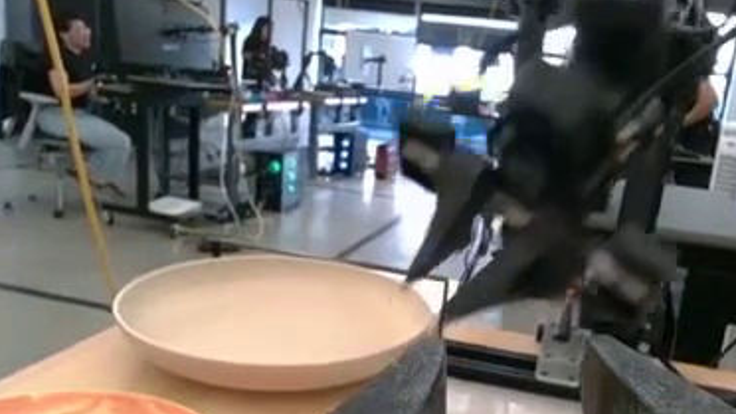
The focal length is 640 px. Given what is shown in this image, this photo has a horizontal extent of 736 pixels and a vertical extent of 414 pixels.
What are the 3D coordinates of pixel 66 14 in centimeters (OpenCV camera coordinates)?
(-173.5, -110.7, 411.9)

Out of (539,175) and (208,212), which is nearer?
(539,175)

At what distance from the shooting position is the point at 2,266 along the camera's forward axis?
10.791ft

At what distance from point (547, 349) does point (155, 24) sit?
393.4 centimetres

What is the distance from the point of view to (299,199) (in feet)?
16.299

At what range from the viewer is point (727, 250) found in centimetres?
92.3

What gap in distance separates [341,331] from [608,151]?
0.758ft

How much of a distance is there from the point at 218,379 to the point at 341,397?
0.069 metres

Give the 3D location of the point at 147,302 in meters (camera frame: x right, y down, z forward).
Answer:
(-0.144, 0.064, 0.445)

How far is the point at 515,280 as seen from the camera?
34.0 centimetres

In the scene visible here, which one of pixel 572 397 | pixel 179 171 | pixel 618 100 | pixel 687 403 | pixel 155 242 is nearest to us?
pixel 687 403

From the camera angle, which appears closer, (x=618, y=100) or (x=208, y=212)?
(x=618, y=100)

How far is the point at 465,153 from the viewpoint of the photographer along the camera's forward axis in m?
0.377

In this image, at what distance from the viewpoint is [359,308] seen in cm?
51.2

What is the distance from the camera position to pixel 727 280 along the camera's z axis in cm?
92.6

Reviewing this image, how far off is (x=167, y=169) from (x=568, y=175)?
4.261m

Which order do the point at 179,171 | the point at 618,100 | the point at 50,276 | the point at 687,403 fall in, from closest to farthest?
1. the point at 687,403
2. the point at 618,100
3. the point at 50,276
4. the point at 179,171

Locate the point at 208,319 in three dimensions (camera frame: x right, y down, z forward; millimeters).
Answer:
(-111, 81, 468)

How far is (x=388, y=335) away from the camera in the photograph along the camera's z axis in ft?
1.516

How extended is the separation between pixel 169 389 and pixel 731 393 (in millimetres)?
613

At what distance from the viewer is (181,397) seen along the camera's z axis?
1.184 ft

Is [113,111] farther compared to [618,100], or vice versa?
[113,111]

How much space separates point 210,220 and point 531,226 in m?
3.983
